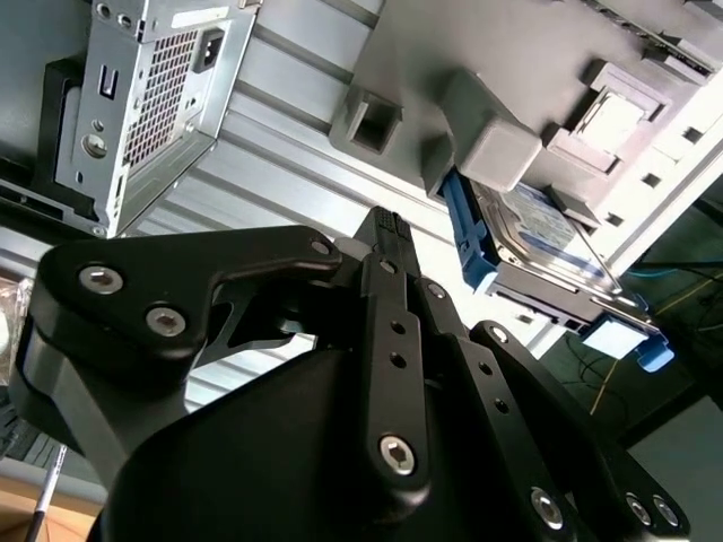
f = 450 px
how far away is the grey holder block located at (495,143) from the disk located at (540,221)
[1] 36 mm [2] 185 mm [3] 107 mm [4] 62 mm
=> [3]
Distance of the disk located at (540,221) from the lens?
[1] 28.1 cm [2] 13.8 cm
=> [1]
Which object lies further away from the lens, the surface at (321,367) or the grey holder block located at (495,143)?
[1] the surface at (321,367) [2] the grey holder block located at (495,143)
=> [2]
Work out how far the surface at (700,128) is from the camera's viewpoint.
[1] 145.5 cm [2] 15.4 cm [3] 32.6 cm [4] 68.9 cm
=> [3]
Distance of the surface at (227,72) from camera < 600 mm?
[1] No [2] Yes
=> [2]
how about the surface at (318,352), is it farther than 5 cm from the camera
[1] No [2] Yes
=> [2]
